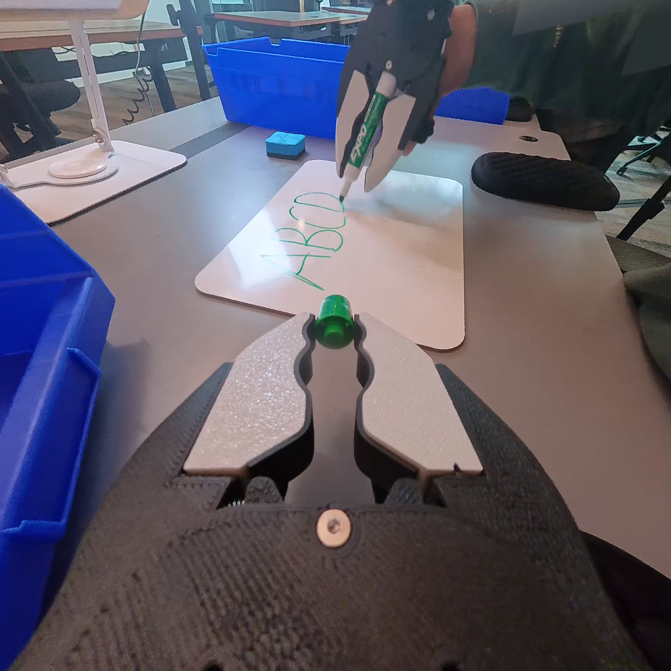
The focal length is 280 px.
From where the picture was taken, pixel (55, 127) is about 178.5 centimeters away.
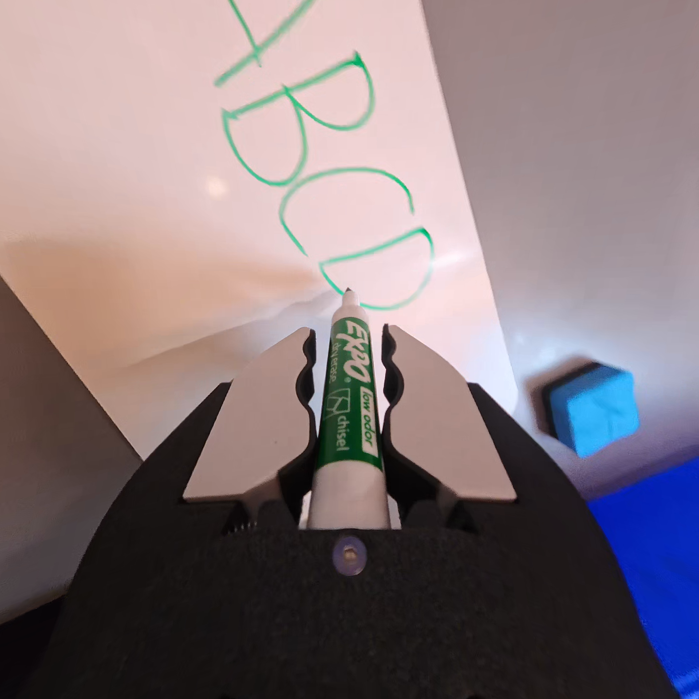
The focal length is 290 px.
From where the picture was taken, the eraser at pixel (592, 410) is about 19.4 centimeters away.
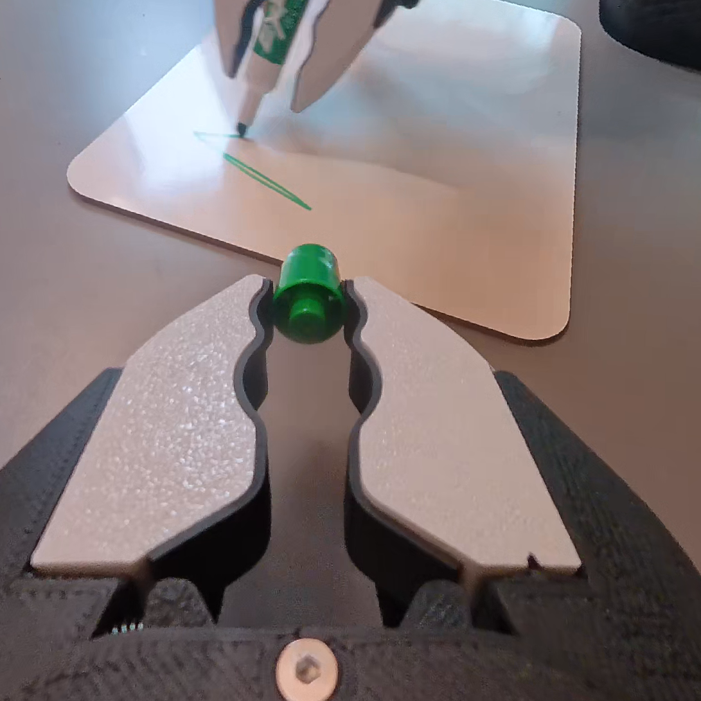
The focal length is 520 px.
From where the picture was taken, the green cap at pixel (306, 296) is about 12.2 centimeters away.
